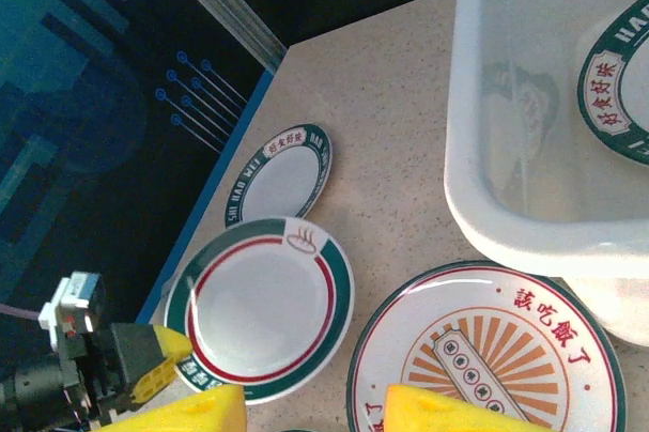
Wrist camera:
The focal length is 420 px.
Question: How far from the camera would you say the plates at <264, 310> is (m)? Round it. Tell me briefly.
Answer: 0.42 m.

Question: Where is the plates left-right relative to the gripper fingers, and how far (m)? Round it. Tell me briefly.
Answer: 0.05 m to the left, more or less.

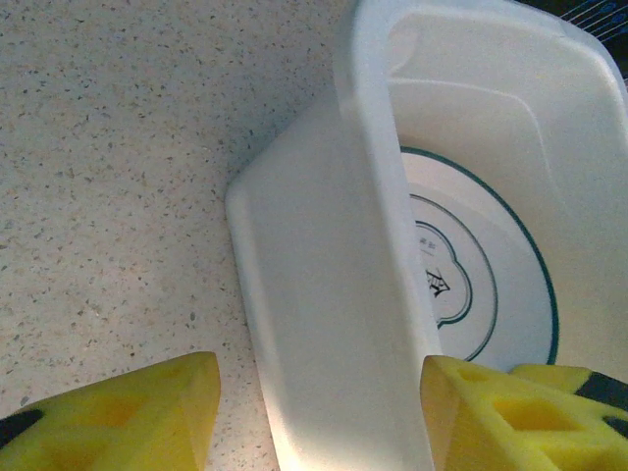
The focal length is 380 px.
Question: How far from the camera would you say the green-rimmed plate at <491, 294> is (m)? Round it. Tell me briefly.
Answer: 0.25 m.

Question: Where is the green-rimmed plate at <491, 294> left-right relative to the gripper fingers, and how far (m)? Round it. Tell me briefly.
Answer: 0.11 m to the right, more or less.

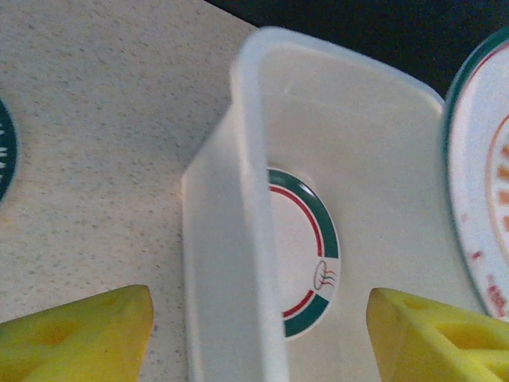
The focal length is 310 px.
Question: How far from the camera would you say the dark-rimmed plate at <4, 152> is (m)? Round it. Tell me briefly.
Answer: 0.24 m.

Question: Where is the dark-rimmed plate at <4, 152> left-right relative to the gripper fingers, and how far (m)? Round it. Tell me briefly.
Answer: 0.20 m to the left, more or less.

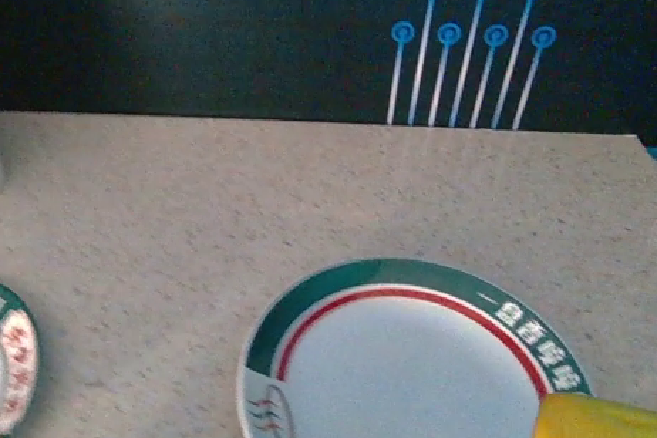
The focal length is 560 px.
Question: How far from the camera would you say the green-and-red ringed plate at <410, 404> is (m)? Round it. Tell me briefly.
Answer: 0.29 m.

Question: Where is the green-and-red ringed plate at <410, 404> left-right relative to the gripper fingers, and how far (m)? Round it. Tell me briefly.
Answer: 0.08 m to the right, more or less.

